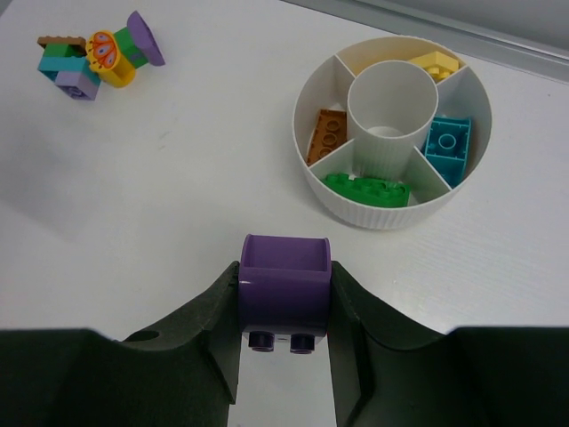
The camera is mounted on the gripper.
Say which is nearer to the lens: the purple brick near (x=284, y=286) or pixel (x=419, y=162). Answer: the purple brick near (x=284, y=286)
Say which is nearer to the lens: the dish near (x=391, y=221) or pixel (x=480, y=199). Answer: the dish near (x=391, y=221)
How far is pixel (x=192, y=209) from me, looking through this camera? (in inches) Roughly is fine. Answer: 15 in
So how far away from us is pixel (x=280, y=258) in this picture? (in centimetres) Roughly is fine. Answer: 14 cm
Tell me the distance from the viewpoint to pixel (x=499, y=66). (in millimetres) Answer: 360 mm
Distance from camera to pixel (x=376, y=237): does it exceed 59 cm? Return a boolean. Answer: false
